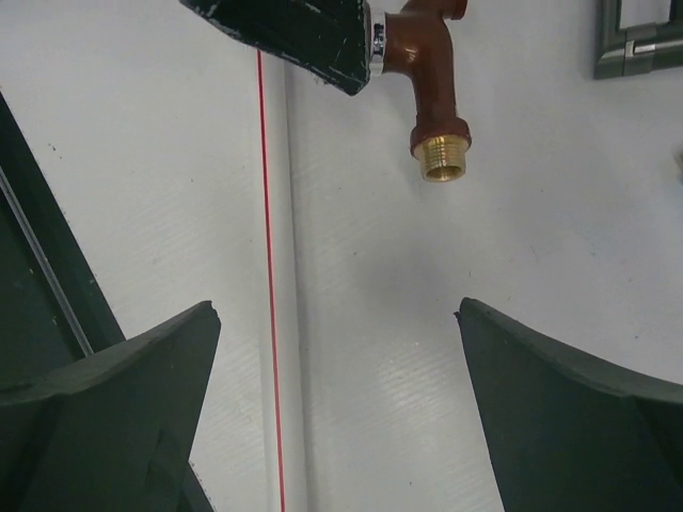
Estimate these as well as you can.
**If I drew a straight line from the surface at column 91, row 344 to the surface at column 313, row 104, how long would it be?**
Roughly 0.226 metres in a straight line.

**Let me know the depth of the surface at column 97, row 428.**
0.076 metres.

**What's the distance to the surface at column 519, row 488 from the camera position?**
The surface at column 519, row 488 sits about 0.101 metres away.

